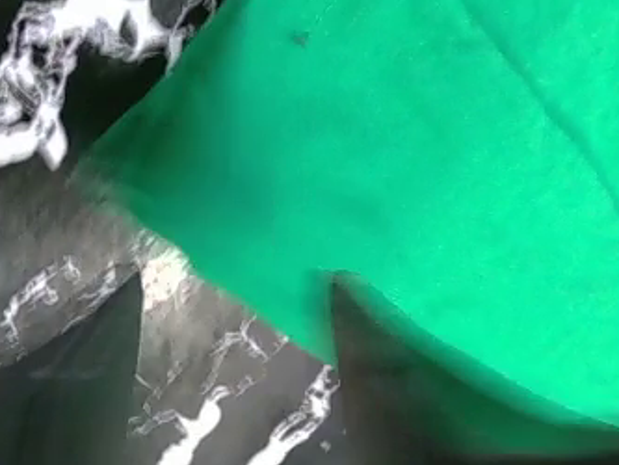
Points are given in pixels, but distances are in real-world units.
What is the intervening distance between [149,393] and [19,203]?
0.071 m

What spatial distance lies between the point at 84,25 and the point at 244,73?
0.039 metres

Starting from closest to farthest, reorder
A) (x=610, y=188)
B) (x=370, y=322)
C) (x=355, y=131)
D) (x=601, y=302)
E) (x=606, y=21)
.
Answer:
1. (x=370, y=322)
2. (x=355, y=131)
3. (x=606, y=21)
4. (x=610, y=188)
5. (x=601, y=302)

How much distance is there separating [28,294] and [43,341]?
83mm

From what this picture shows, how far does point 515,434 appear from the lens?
2.75 inches

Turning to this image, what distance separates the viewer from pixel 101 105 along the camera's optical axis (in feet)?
0.538

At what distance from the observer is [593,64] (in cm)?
24.2

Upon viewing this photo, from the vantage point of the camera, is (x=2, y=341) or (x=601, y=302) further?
(x=601, y=302)

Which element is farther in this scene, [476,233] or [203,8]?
[476,233]

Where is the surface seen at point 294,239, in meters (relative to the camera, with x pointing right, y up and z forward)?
(-0.004, -0.002, 0.203)

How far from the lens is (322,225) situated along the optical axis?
20.6 cm

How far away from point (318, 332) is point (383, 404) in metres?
0.127

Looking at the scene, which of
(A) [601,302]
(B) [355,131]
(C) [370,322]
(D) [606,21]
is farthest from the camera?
(A) [601,302]

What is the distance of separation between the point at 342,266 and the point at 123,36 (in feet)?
0.310

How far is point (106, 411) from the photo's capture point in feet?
0.382

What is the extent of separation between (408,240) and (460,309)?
0.139 ft

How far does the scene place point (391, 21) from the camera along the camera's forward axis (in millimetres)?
190

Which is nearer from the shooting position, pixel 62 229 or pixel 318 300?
pixel 62 229

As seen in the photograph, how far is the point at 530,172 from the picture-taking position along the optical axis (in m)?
0.244

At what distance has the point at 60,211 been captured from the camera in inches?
6.67

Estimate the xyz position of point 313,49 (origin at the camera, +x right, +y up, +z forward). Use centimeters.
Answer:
(0.1, 4.6, 18.0)

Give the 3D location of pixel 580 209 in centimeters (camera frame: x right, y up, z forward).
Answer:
(9.6, 0.9, 26.6)

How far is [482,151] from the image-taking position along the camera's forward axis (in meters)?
0.228
